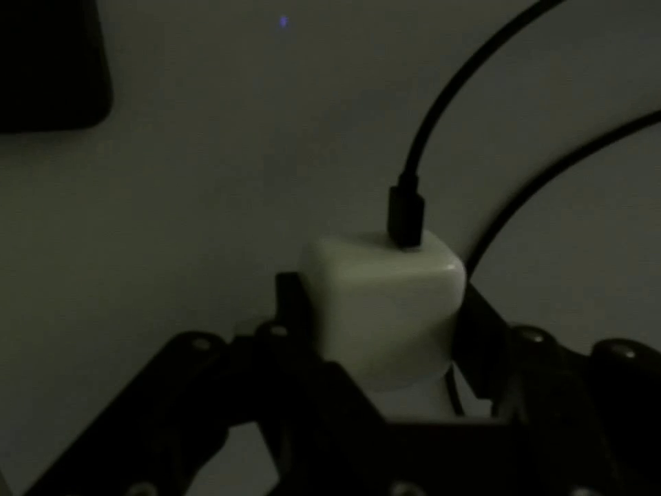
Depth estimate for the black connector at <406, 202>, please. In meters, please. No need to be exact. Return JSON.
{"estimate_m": 0.14}
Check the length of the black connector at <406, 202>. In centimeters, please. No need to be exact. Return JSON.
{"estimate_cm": 2}
